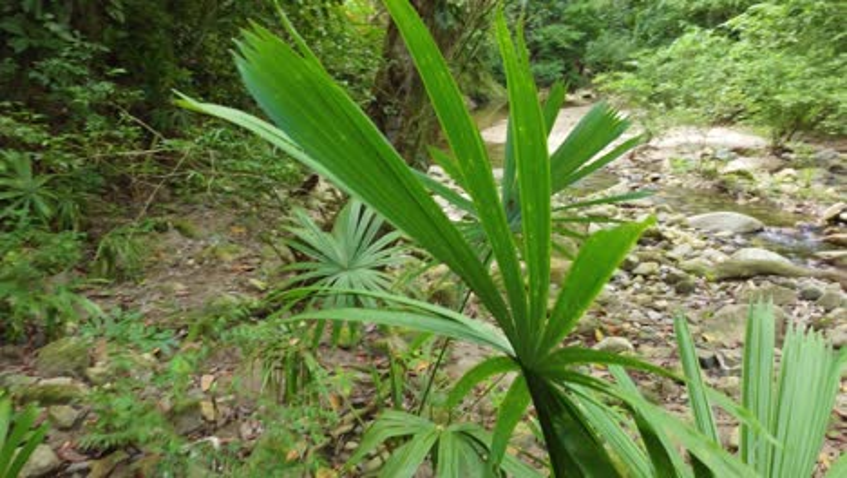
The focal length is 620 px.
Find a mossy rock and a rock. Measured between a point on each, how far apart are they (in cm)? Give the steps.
Mossy rock: at (64, 357), depth ≈ 231.9 cm
Rock: at (757, 265), depth ≈ 443.7 cm
Difference across the image ≈ 373.4 cm
Depth difference = 443.7 - 231.9 = 211.8 cm
Total distance = √(difference across the image² + depth difference²) = √(373.4² + 211.8²) = 429.3 cm
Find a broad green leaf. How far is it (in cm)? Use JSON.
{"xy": [529, 176], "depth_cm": 101.9}
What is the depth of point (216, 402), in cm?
224.3
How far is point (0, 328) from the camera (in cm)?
236.3
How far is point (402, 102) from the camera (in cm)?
299.8
